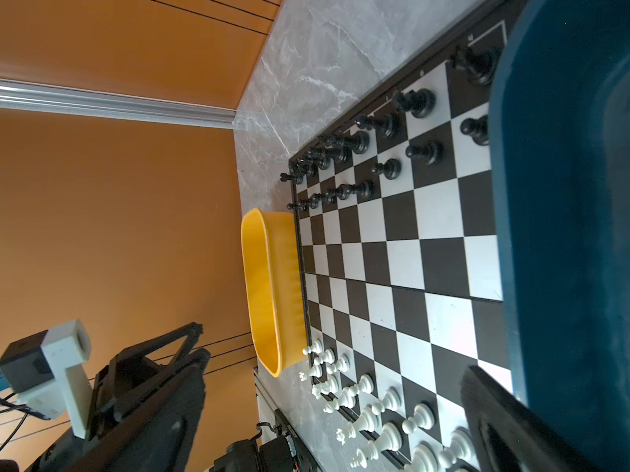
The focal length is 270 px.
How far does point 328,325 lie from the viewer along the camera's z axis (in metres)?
0.336

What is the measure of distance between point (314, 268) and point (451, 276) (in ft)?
0.669

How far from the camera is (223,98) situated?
2.479 feet

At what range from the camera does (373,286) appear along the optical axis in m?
0.249

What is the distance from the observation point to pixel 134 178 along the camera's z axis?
732 millimetres

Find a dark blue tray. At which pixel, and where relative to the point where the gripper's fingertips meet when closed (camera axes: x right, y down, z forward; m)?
(616,205), offset (0.131, -0.061, 0.015)

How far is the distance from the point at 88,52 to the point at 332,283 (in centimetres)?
66.4

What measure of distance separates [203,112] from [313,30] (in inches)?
21.84

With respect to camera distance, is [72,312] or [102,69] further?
[72,312]

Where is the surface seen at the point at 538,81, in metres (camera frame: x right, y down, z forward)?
(0.088, -0.057, 0.098)

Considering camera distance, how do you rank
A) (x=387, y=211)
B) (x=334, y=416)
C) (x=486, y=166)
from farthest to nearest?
1. (x=334, y=416)
2. (x=387, y=211)
3. (x=486, y=166)

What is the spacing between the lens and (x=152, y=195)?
74.6 centimetres

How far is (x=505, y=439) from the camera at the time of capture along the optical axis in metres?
0.071

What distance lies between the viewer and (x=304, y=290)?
391 mm

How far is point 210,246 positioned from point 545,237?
0.798 meters

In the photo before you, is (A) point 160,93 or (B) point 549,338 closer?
(B) point 549,338

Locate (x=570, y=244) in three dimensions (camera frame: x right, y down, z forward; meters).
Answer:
(0.115, 0.004, 0.113)

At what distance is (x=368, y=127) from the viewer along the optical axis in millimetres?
200
